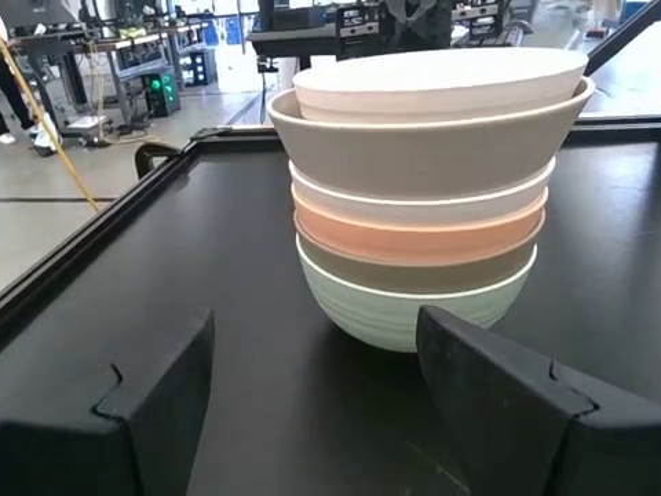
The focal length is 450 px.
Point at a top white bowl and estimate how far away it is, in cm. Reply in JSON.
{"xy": [349, 90], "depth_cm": 20.5}
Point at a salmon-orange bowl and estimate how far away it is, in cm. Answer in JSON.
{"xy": [394, 245], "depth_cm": 22.5}
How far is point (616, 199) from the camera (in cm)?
48.0
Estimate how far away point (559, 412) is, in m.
0.060
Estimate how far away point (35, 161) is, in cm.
424.6
